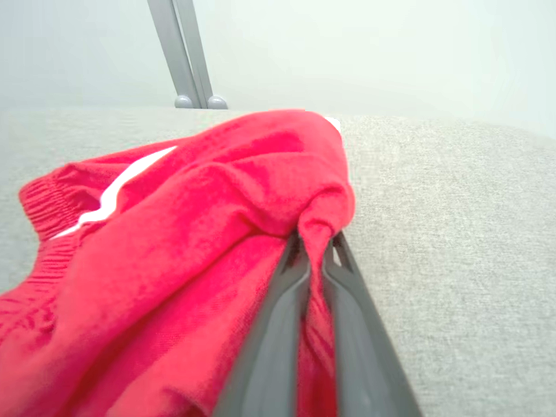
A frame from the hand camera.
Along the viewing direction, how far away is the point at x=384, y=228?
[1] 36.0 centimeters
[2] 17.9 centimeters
[2]
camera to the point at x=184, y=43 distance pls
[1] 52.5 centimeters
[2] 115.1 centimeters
[1]
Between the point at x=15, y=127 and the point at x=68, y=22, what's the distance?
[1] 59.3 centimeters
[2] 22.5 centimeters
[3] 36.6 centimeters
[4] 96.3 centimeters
[3]
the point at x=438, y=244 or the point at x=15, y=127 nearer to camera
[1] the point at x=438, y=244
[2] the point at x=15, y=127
[1]
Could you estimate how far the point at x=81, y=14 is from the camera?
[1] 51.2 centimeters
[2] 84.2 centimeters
[1]
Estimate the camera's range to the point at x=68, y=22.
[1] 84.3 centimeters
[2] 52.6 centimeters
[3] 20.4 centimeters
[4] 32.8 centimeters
[2]
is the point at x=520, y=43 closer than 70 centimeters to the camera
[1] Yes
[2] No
[1]
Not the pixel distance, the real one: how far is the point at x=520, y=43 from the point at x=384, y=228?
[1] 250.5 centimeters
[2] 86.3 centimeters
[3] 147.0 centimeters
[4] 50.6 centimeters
[4]
